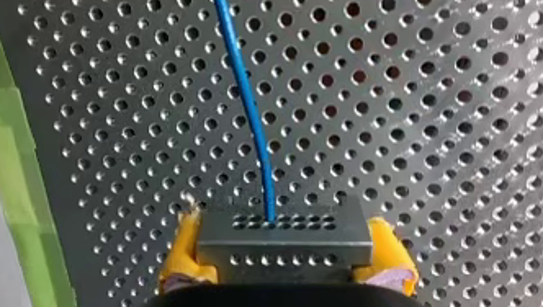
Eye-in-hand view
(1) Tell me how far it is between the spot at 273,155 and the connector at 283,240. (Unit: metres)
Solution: 0.218
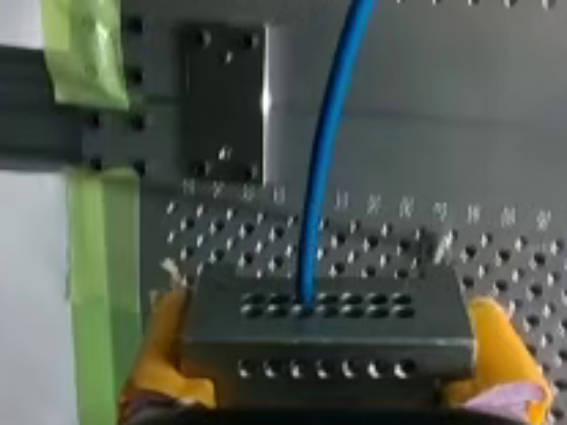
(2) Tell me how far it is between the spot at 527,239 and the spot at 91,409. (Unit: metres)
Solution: 0.326
